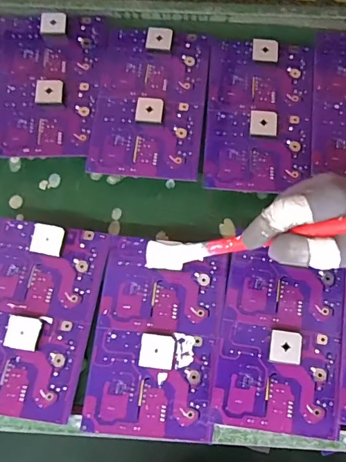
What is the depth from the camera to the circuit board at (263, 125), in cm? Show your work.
Edges: (256, 39), (256, 193)
Physical size across the view ≈ 17.7 cm
Size in the image = 193 - 39 = 154 px
Focal length ≈ 420 px
Distance = focal length × physical size / size in the image = 420 × 17.7 / 154 = 48.3 cm
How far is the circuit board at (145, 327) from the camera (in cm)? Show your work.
Edges: (143, 239), (124, 437)
Physical size across the view ≈ 20.0 cm
Size in the image = √((143 - 124)² + (437 - 239)²) = 199 px
Distance = focal length × physical size / size in the image = 420 × 20.0 / 199 = 42.2 cm
